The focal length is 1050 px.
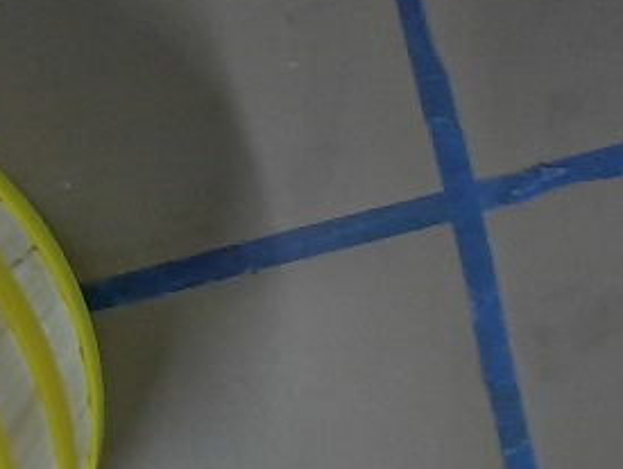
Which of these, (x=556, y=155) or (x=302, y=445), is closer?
(x=556, y=155)

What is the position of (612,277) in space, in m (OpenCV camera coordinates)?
(0.091, 0.013, 0.322)

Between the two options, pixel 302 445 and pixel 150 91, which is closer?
pixel 150 91

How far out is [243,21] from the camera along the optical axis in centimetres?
31.0

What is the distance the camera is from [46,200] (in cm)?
32.0

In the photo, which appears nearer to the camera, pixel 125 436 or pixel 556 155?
pixel 556 155

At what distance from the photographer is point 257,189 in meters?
0.32

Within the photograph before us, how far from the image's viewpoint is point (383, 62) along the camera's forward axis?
0.31 meters

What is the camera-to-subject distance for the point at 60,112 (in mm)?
315

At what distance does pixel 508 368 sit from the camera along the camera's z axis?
0.33m

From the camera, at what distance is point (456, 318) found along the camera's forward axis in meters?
0.33

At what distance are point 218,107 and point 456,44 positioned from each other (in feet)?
0.24

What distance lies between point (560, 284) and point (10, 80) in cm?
17.7

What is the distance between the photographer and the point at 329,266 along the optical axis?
0.32 meters

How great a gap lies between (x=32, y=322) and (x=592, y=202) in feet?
0.55

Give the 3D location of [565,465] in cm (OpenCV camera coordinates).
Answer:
(8.0, 7.3, 33.6)

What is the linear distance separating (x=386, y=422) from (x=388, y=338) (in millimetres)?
28

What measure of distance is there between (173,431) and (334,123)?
0.364 feet

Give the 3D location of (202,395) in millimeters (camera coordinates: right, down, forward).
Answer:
(-35, 51, 333)

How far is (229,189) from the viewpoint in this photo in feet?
1.05

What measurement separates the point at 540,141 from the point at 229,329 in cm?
11.0
